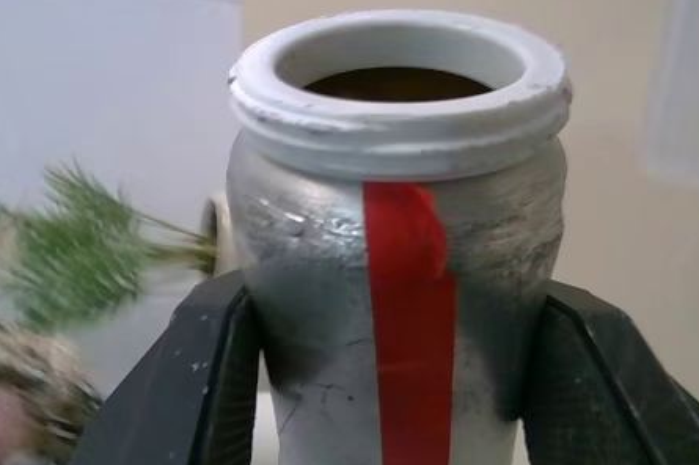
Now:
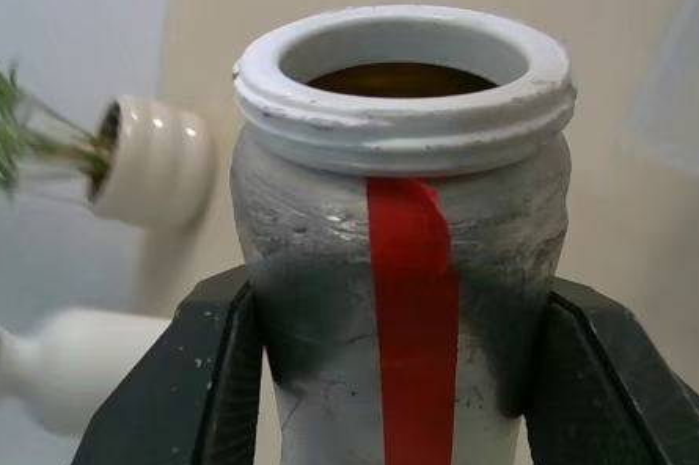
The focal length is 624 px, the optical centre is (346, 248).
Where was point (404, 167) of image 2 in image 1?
moved
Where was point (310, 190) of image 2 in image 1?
moved
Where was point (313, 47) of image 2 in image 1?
on the gripper
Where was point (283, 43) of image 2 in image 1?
on the gripper
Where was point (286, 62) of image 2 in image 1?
on the gripper
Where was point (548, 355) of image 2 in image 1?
on the gripper
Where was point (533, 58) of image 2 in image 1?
on the gripper
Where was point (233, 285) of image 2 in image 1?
on the gripper
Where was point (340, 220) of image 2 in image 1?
moved
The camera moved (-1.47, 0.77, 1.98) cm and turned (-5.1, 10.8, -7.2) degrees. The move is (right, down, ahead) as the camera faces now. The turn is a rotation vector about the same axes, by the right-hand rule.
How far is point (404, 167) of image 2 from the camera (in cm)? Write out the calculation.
Same point in image 1: it moved, so can't triangulate
Depth by eye ≈ 6.2 cm
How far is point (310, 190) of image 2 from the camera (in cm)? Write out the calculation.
Same point in image 1: it moved, so can't triangulate
Depth by eye ≈ 6.7 cm
